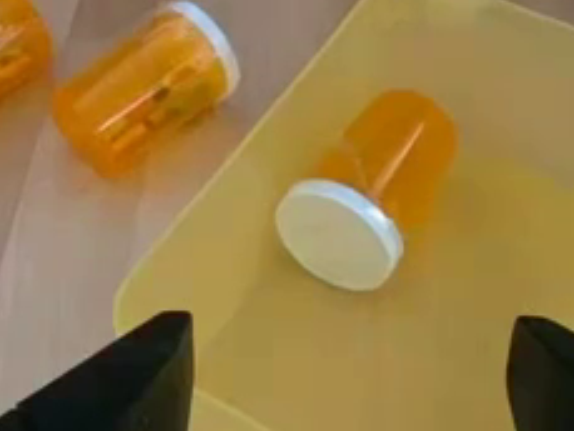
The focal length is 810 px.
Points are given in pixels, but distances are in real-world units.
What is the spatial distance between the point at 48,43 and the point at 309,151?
0.13 m

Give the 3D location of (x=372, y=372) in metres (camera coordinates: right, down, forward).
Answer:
(0.029, 0.054, 0.280)

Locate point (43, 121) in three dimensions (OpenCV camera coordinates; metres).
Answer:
(-0.104, -0.040, 0.347)

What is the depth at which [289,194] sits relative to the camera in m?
0.28

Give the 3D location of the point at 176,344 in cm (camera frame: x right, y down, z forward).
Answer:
(-1.3, 1.5, 9.6)

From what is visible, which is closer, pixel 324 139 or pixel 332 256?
pixel 332 256

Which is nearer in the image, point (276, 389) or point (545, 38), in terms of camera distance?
point (276, 389)

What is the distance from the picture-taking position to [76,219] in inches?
12.48

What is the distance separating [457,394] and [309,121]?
10.8cm

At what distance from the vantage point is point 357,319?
11.52 inches

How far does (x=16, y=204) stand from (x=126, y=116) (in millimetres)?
57

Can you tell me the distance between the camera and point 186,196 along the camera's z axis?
1.067 feet

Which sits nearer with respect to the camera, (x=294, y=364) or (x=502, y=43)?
(x=294, y=364)

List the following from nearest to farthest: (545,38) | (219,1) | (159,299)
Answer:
(159,299)
(545,38)
(219,1)

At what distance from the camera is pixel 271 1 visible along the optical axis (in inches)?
15.77

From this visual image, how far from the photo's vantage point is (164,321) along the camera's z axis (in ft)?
0.34

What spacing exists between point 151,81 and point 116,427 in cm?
25.6

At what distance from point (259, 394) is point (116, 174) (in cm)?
10.8

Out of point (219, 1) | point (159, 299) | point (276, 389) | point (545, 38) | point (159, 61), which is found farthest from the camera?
point (219, 1)

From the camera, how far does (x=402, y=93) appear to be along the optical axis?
31.3cm

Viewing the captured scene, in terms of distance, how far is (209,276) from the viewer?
269 millimetres

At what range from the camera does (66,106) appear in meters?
0.31

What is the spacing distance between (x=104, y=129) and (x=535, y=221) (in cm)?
17.2
